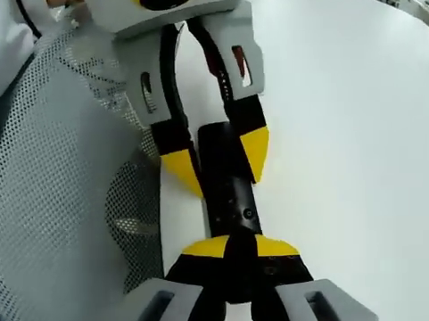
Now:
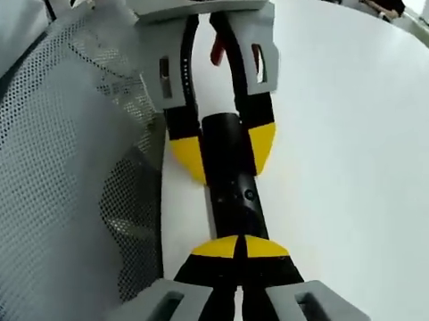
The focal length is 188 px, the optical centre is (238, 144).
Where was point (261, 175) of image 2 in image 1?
[260, 182]
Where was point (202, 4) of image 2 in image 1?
[170, 12]
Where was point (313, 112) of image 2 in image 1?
[314, 111]
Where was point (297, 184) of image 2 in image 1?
[296, 192]
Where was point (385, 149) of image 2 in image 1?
[392, 147]
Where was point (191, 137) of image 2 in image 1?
[181, 150]
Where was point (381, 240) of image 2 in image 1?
[384, 247]
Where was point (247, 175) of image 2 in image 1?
[244, 186]
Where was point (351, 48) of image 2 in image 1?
[355, 36]
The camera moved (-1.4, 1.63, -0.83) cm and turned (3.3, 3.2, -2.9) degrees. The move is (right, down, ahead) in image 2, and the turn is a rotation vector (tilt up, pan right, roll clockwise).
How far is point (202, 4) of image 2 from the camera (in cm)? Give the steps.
In image 1: (170, 12)
Lens distortion: too large to triangulate
Depth by eye ≈ 8.1 cm
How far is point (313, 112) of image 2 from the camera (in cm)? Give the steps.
In image 1: (314, 111)
Lens distortion: too large to triangulate
Depth by eye ≈ 20.4 cm
